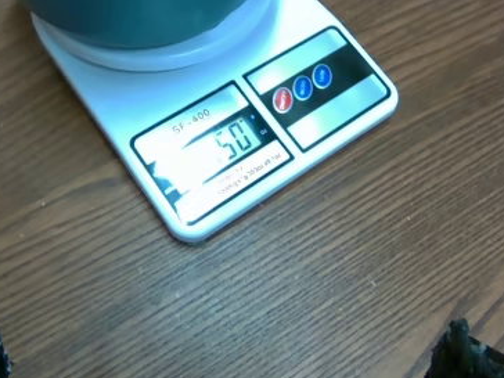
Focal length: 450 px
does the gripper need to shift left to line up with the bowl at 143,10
Yep.
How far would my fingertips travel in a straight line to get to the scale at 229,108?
My estimate: 16.7 centimetres.
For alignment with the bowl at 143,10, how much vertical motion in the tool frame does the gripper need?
About 5.9 centimetres up.
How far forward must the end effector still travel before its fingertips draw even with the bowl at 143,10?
13.0 centimetres in the pointing direction.
